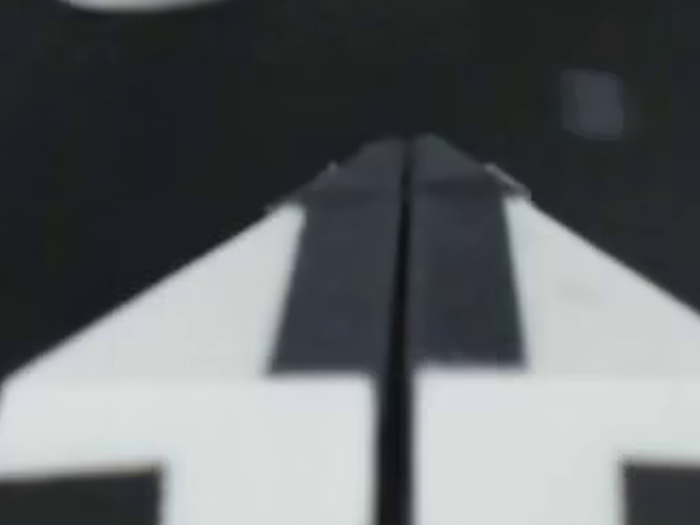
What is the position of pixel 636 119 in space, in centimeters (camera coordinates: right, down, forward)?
(8.9, -4.4, 42.4)

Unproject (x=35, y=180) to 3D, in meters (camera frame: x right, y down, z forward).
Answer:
(-0.086, -0.023, 0.378)

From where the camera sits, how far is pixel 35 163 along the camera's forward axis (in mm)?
378

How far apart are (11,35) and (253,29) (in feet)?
0.221

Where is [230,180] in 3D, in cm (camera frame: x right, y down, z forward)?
(-3.4, -2.3, 39.2)

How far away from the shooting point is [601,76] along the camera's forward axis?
42.1 centimetres

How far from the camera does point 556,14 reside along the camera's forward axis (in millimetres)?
417

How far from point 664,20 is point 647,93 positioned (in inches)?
0.96

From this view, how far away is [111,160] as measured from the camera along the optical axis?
38.3cm

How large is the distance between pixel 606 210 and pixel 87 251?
15.6 centimetres

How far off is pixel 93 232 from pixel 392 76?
9.8 centimetres

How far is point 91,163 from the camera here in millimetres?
382

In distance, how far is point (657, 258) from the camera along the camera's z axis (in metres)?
0.425

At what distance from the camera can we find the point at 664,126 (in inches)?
16.78

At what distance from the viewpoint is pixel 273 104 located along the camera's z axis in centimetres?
39.5

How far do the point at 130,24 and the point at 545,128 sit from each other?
128 mm

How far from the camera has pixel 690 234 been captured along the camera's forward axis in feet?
1.405
